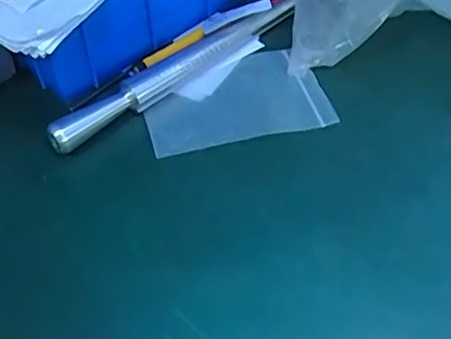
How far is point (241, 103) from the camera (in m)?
0.40
